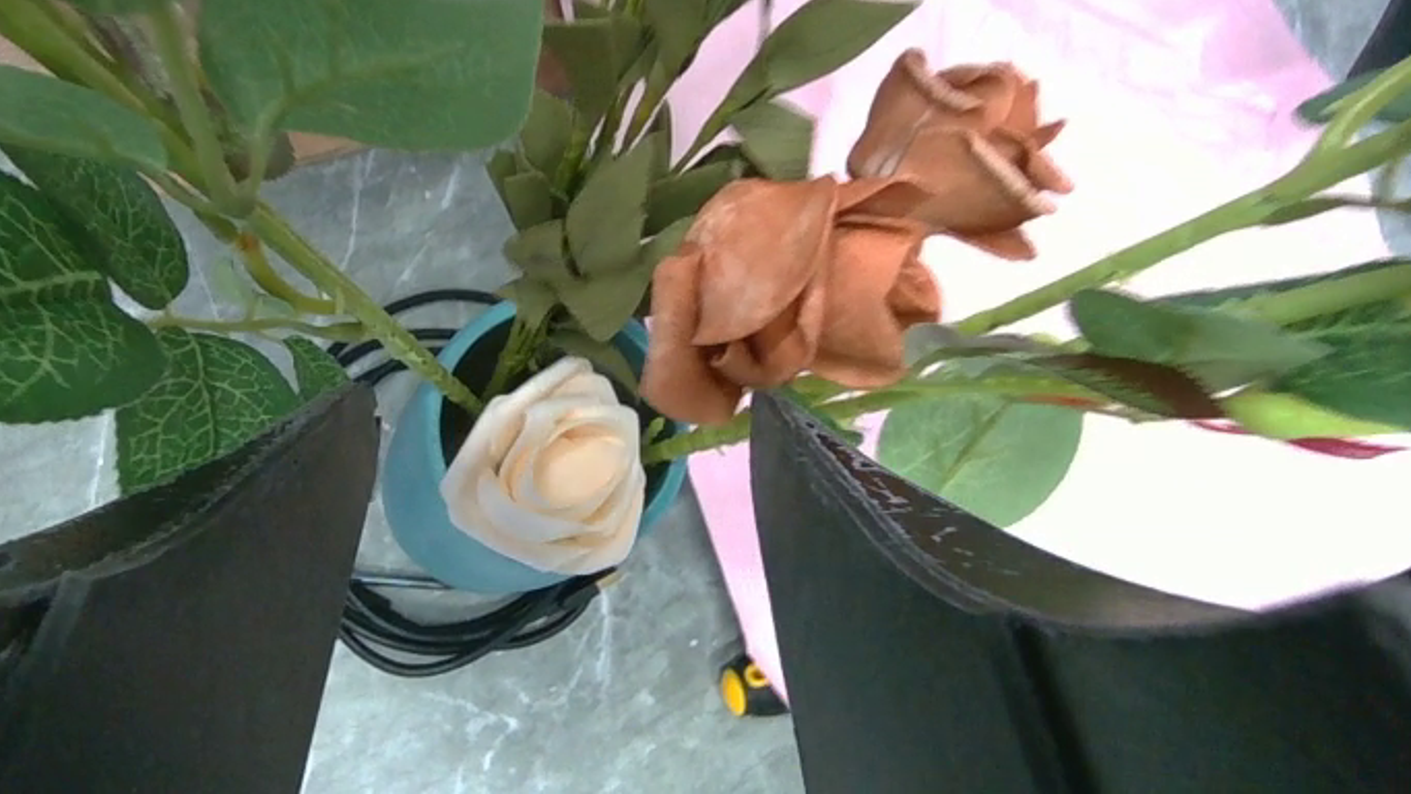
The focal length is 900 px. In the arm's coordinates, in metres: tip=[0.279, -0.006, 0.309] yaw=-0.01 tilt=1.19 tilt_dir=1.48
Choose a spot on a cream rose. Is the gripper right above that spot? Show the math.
Cream rose: at (542, 484)
Where the gripper would land: (521, 452)
Gap right in the picture: about 0.005 m
Gap up in the picture: about -0.007 m
Picture right, in the arm's axes = (cos(yaw), sin(yaw)) = (cos(-0.01), sin(-0.01)) = (1.000, -0.010)
Picture up, in the arm's axes = (-sin(yaw), cos(yaw)) = (0.010, 1.000)
Move = gap right * picture right + gap up * picture up = 0.005 * (1.000, -0.010) + (-0.007) * (0.010, 1.000) = (0.005, -0.007) m
New position = tip + move = (0.279, -0.006) + (0.005, -0.007) = (0.284, -0.013) m
Length of the move = sqrt(0.005^2 + (-0.007)^2) = 0.009 m
Lined up (within 0.02 m)? 0.009 < 0.02, so yes
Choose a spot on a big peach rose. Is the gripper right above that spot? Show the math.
Big peach rose: at (796, 286)
Where the gripper would land: (521, 452)
Gap right in the picture: about 0.032 m
Gap up in the picture: about 0.014 m
Picture right, in the arm's axes = (cos(yaw), sin(yaw)) = (cos(-0.01), sin(-0.01)) = (1.000, -0.010)
Picture up, in the arm's axes = (-sin(yaw), cos(yaw)) = (0.010, 1.000)
Move = gap right * picture right + gap up * picture up = 0.032 * (1.000, -0.010) + 0.014 * (0.010, 1.000) = (0.032, 0.014) m
New position = tip + move = (0.279, -0.006) + (0.032, 0.014) = (0.311, 0.008) m
Length of the move = sqrt(0.032^2 + 0.014^2) = 0.035 m
Lined up (within 0.02 m)? 0.035 >= 0.02, so no
